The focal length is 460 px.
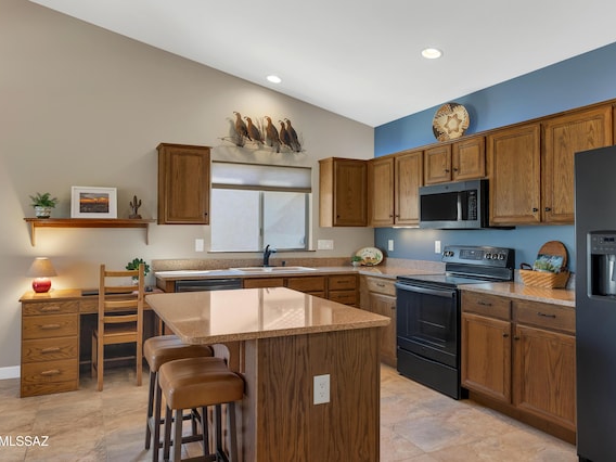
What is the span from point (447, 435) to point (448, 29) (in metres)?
2.77

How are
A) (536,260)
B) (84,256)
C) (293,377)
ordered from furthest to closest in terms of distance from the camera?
(84,256) → (536,260) → (293,377)

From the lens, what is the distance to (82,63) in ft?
14.1

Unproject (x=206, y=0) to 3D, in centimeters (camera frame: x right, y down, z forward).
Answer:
(-77, -176, 348)

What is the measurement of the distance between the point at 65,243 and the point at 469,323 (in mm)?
3592

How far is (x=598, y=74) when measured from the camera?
3.24 meters

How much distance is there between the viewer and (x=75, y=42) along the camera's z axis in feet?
14.0

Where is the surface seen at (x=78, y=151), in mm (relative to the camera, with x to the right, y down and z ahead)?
(-2153, -748, 4260)

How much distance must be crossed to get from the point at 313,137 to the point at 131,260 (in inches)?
96.6

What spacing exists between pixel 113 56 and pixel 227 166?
1.51 metres

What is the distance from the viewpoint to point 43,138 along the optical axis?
163 inches

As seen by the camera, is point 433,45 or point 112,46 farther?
point 112,46

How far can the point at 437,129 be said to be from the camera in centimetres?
450

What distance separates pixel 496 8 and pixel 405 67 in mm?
1104

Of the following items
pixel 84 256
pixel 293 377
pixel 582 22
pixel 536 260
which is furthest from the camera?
pixel 84 256

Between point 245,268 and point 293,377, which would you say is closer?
point 293,377

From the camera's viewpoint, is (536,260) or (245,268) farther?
(245,268)

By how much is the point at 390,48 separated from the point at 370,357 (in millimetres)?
2630

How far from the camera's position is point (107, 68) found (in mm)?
4384

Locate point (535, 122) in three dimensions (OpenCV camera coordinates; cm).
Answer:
(163, -78, 329)

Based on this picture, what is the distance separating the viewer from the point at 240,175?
5.00m

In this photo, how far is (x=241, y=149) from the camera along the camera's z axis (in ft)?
16.4

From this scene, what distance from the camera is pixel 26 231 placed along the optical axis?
13.4 ft
